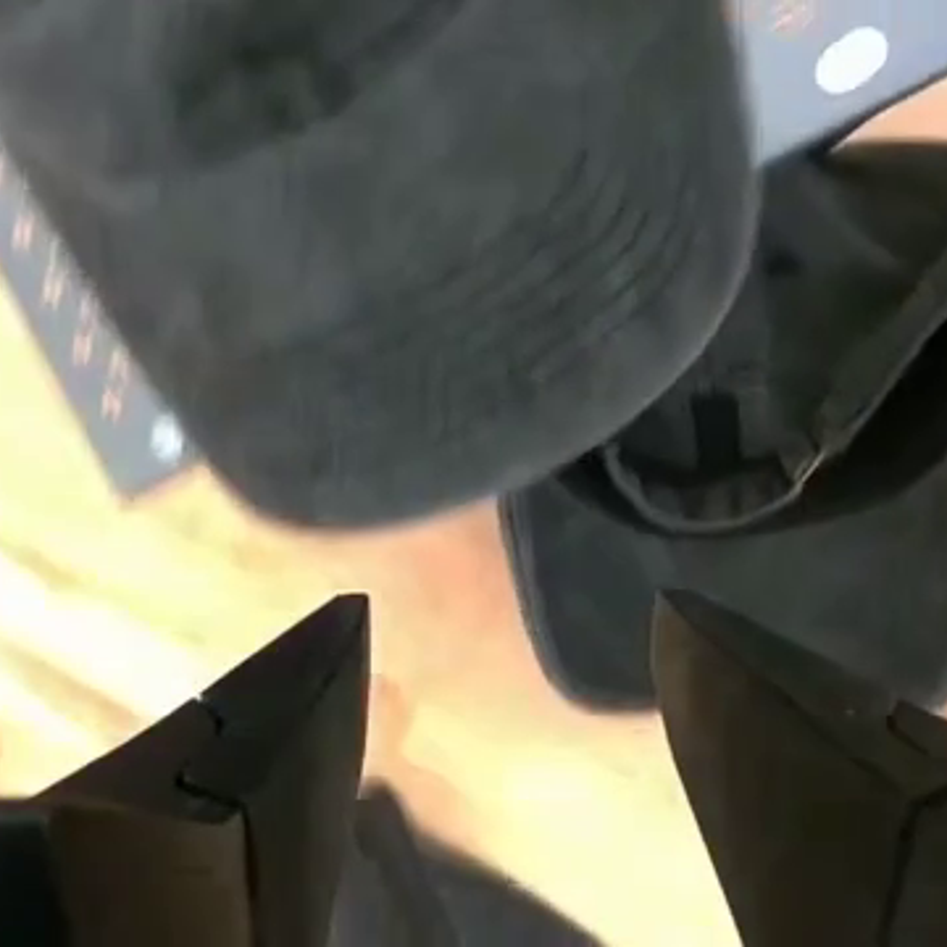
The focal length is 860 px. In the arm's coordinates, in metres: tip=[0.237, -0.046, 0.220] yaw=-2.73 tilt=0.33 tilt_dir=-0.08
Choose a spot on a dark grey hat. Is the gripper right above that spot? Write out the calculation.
Dark grey hat: pixel (801, 495)
Going straight down, the gripper lands at: (630, 411)
Gap right in the image ≈ 0.059 m
Gap up in the image ≈ -0.022 m
Image right, in the arm's axes = (cos(yaw), sin(yaw)) = (cos(-2.73), sin(-2.73)) = (-0.916, -0.400)
Image up, in the arm's axes = (-sin(yaw), cos(yaw)) = (0.400, -0.916)
Move = gap right · image right + gap up · image up = 0.059 · (-0.916, -0.400) + (-0.022) · (0.400, -0.916) = (-0.063, -0.003) m
Goal = tip + move = (0.237, -0.046) + (-0.063, -0.003) = (0.174, -0.049) m
Length of the move = √((-0.063)² + (-0.003)²) = 0.063 m
Lined up (within 0.02 m)? 0.063 ≥ 0.02, so no
